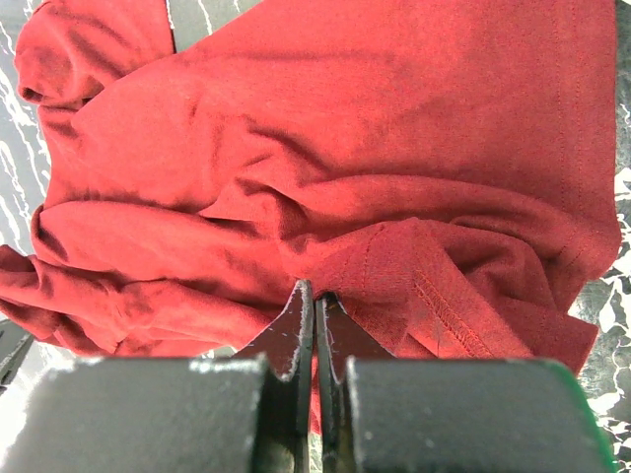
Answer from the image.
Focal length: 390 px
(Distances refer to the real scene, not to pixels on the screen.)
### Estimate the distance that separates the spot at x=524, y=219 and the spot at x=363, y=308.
About 0.107 metres.

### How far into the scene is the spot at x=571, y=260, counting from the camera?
Roughly 0.179 metres from the viewpoint.

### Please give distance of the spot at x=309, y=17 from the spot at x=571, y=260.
Around 0.186 metres, point to point.

